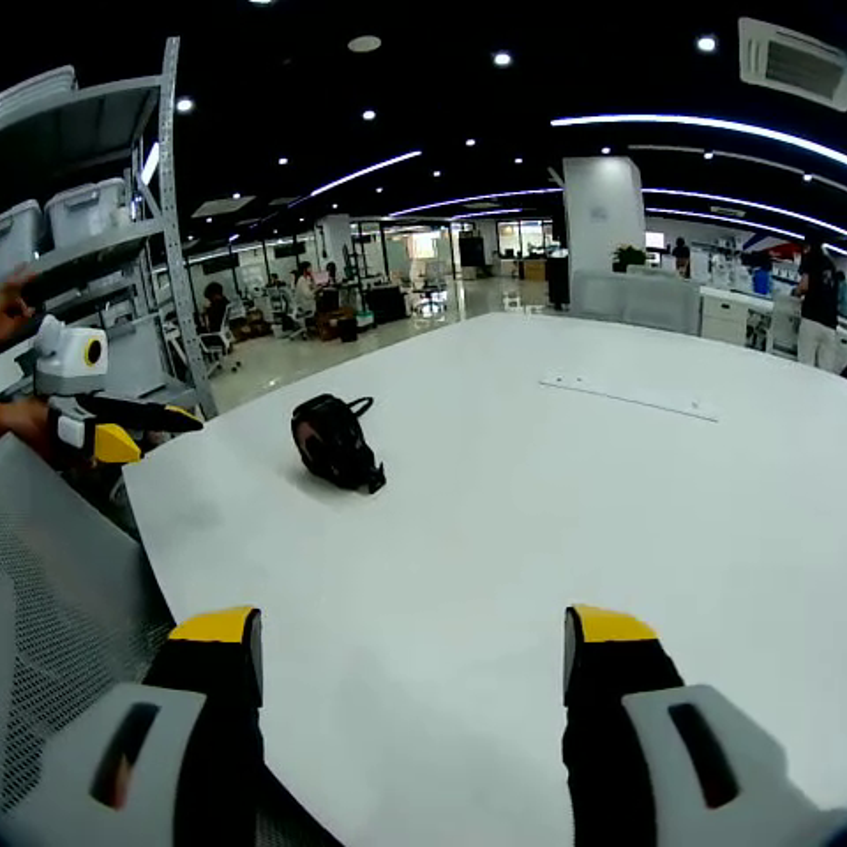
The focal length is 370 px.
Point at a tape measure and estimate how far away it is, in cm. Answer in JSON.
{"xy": [334, 440], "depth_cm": 34.9}
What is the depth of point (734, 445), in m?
0.336
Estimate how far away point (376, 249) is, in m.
5.433
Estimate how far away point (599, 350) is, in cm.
71.6
